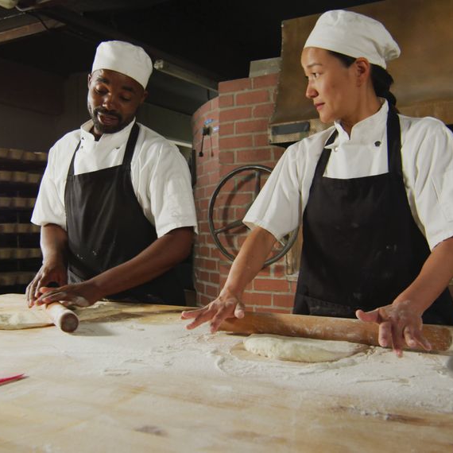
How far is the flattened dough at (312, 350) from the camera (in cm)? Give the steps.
Edge pixels: (242, 340), (363, 351)
Physical span ≈ 24.9 cm
Apparent span = √((363 - 242)² + (351 - 340)²) = 121 px
Focal length ≈ 530 px
Depth = focal length · physical span / apparent span = 530 · 24.9 / 121 = 109.1 cm
